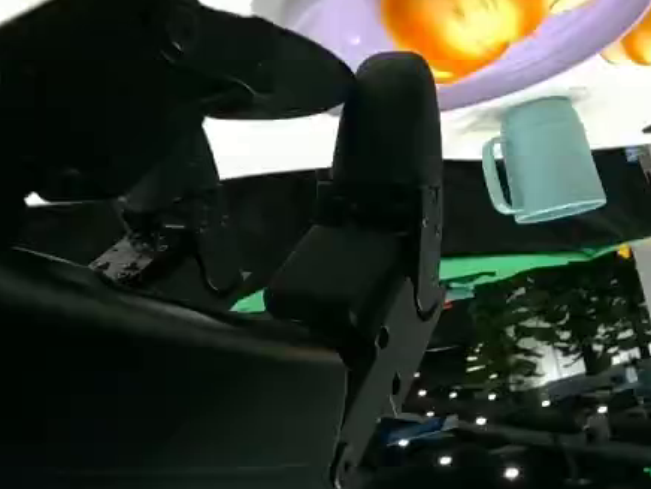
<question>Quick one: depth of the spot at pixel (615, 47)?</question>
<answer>0.335 meters</answer>
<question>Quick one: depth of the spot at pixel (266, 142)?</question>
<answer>0.464 meters</answer>
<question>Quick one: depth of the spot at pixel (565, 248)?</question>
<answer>1.042 meters</answer>
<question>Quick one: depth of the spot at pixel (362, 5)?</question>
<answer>0.281 meters</answer>
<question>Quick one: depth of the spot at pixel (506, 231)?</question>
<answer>0.989 meters</answer>
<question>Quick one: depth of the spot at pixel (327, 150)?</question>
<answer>0.509 meters</answer>
